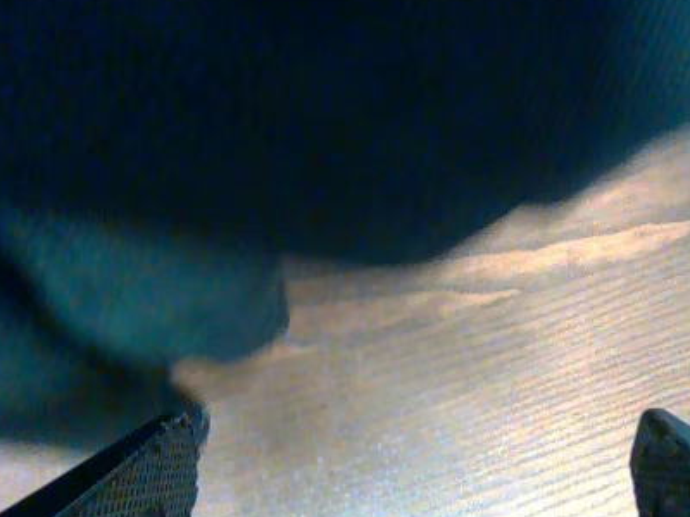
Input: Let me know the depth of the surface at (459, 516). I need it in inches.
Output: Looks like 9 in.
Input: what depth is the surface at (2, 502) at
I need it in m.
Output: Somewhere near 0.24 m.
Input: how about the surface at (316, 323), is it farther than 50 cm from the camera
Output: Nope.
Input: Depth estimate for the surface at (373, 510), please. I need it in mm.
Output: It's roughly 241 mm from the lens.
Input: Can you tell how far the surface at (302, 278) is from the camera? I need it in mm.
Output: Its depth is about 279 mm.
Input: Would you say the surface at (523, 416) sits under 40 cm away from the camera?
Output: Yep.
